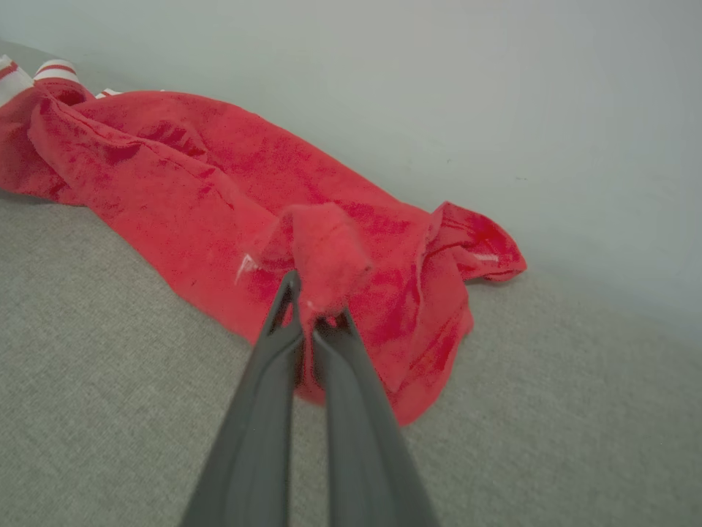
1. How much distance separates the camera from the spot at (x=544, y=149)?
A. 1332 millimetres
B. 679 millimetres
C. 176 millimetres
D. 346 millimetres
D. 346 millimetres
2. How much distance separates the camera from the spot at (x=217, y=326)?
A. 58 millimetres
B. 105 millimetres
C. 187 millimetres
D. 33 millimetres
C. 187 millimetres
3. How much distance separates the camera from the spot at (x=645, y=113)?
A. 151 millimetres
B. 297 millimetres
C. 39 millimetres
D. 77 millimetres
B. 297 millimetres
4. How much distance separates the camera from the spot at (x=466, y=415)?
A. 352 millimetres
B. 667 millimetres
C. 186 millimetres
C. 186 millimetres
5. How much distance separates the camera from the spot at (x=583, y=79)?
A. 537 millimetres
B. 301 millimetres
B. 301 millimetres
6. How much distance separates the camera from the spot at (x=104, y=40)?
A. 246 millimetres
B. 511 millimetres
B. 511 millimetres
